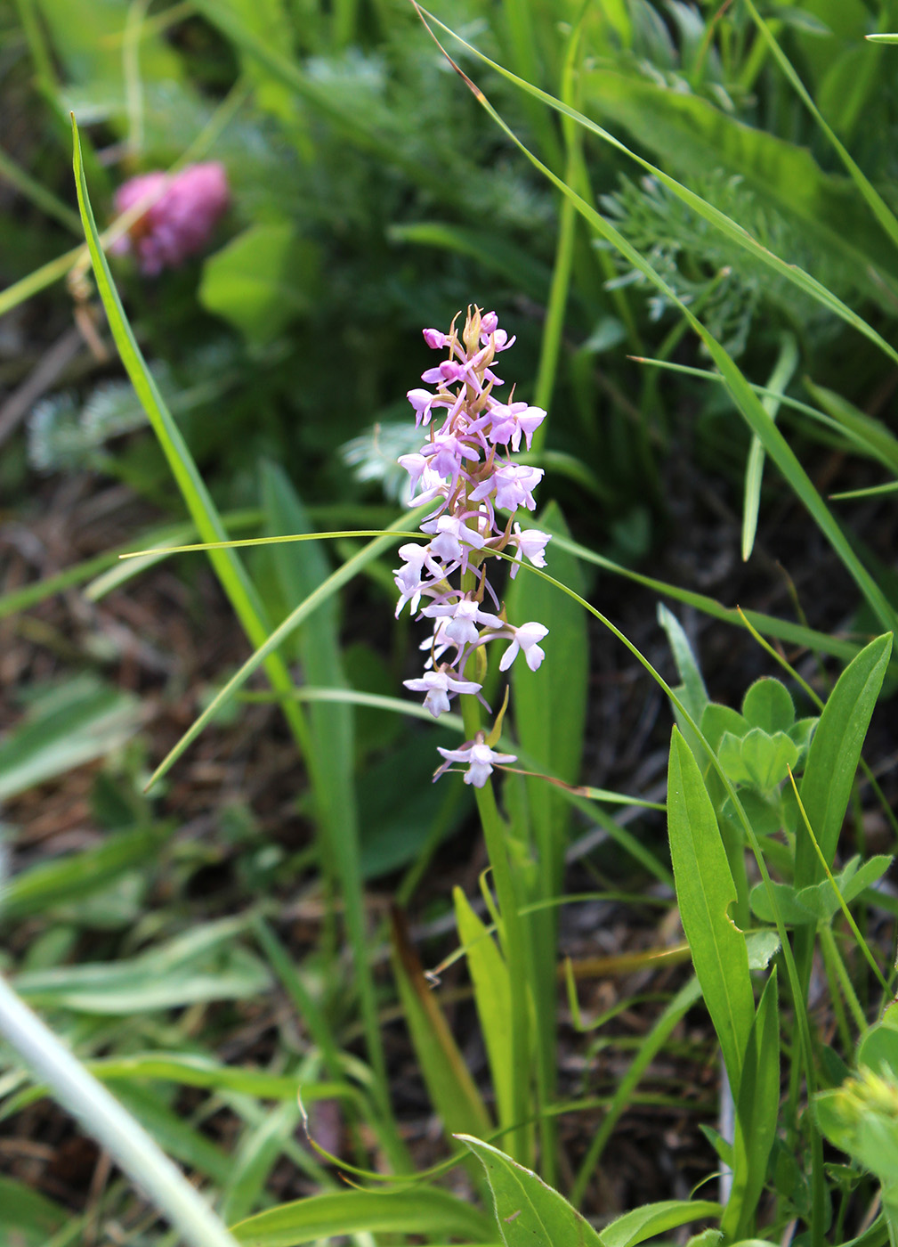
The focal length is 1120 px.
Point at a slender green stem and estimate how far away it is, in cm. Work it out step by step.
Pixel: (508, 943)
Opposite edges: (474, 655), (527, 1160)
Size in pixels = √((527 - 474)² + (1160 - 655)²) = 508 px
Real size ≈ 10.2 cm
Distance = focal length · real size / size in pixels = 1120 · 10.2 / 508 = 22.5 cm
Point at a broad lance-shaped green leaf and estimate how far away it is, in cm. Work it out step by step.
Pixel: (707, 907)
Opposite edges: (675, 727), (738, 1091)
Size in pixels = √((738 - 675)² + (1091 - 727)²) = 369 px
Real size ≈ 6.6 cm
Distance = focal length · real size / size in pixels = 1120 · 6.6 / 369 = 20.0 cm
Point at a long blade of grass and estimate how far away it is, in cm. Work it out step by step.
Pixel: (244, 608)
Opposite edges: (72, 115), (401, 1155)
Size in pixels = √((401 - 72)² + (1155 - 115)²) = 1091 px
Real size ≈ 26.4 cm
Distance = focal length · real size / size in pixels = 1120 · 26.4 / 1091 = 27.1 cm
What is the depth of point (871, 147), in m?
0.291
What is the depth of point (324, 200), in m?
0.394
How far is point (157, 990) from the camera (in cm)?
35.0
